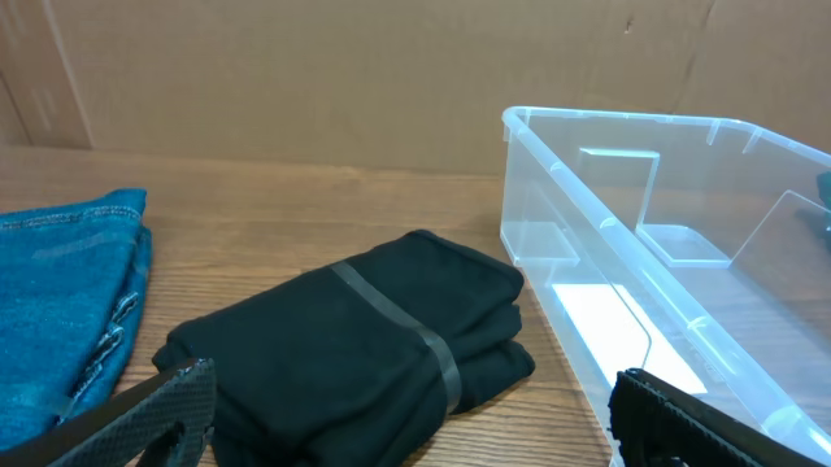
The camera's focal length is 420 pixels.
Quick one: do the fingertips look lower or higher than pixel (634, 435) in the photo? higher
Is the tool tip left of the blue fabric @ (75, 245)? no
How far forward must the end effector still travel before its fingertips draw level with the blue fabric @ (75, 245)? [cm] 21.7 centimeters
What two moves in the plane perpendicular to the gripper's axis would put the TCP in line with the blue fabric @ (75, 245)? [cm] left by 26.6 centimeters / down by 7.9 centimeters
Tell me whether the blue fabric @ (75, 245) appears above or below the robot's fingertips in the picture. above
